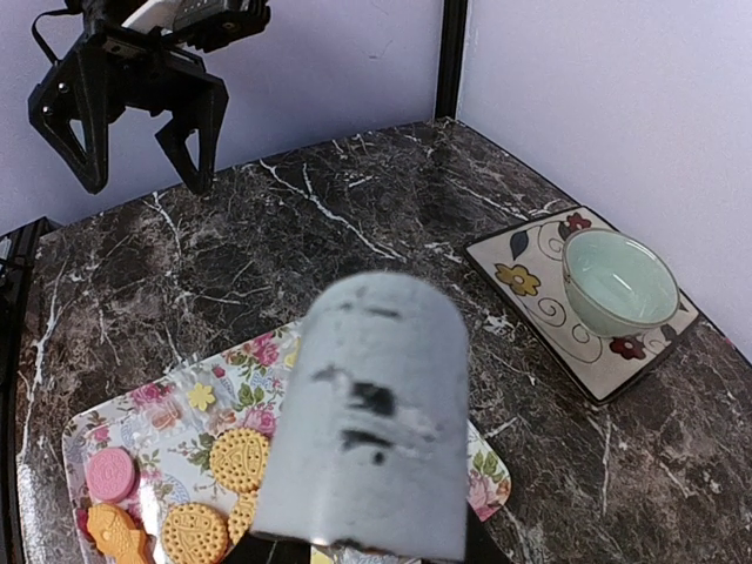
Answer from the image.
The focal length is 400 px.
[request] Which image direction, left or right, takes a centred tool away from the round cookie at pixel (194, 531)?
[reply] Right.
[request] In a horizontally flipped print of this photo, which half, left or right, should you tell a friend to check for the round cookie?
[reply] Right.
